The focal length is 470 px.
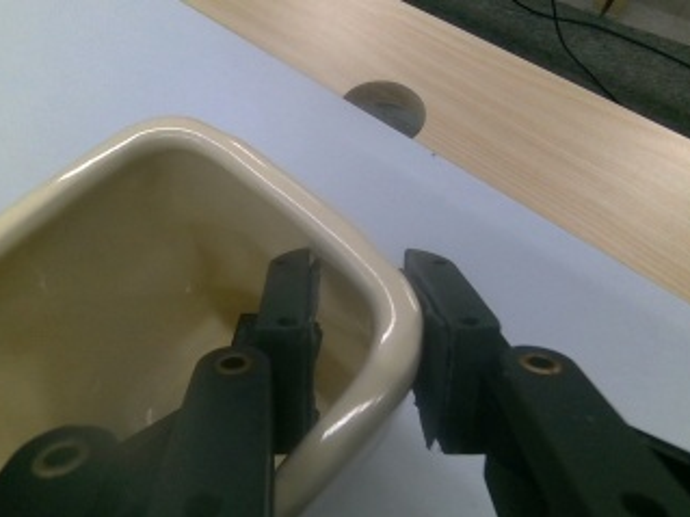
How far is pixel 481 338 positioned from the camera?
7.4 centimetres

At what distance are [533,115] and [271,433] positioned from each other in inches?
10.07

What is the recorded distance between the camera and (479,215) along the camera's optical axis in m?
0.213

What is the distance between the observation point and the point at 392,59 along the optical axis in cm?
28.6

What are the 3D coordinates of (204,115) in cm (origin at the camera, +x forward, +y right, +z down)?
(24.0, -7.3, -7.4)

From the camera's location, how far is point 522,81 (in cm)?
27.6

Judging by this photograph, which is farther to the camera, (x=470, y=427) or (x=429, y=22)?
(x=429, y=22)

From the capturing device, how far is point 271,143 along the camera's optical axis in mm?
232

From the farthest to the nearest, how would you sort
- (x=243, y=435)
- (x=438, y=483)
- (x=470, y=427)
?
1. (x=438, y=483)
2. (x=470, y=427)
3. (x=243, y=435)

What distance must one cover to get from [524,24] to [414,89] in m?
1.133

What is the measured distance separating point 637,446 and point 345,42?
28.7 cm

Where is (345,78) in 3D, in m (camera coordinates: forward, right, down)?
(0.280, 0.000, -0.107)

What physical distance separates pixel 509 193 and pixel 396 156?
63 mm

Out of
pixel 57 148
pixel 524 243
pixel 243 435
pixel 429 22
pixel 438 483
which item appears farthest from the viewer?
pixel 429 22

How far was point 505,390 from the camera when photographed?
0.221ft

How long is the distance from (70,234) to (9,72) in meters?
0.244

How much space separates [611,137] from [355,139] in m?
0.138

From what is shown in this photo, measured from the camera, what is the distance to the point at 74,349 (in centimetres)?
11.0

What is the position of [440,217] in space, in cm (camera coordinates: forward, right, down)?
(21.2, 4.2, -1.8)

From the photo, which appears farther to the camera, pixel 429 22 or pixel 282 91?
pixel 429 22

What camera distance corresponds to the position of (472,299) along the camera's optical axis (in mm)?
82

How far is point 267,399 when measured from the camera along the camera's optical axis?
0.063 meters

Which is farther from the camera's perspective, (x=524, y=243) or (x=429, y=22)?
(x=429, y=22)
